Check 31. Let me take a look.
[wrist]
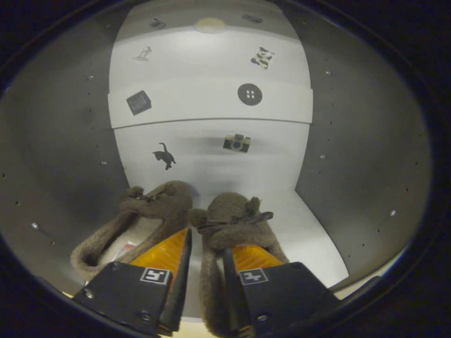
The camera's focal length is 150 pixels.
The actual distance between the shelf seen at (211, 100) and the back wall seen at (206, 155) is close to 107 millimetres.
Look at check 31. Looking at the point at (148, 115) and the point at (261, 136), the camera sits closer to the point at (148, 115).
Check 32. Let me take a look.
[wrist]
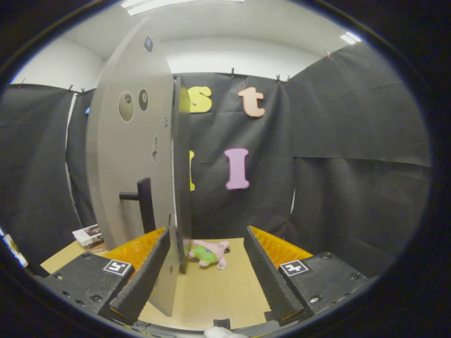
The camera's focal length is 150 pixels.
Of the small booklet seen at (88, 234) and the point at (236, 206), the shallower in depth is the small booklet seen at (88, 234).
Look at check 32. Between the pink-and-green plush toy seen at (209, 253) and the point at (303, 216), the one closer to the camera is the pink-and-green plush toy seen at (209, 253).
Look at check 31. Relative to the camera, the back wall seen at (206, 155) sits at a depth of 263 millimetres.
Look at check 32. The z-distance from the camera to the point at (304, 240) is 853 millimetres.
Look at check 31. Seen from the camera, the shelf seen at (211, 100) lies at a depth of 219 millimetres.
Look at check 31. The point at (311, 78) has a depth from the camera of 202 millimetres.
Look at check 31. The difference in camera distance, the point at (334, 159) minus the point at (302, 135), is -70 millimetres.
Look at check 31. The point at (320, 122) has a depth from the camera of 214 millimetres.
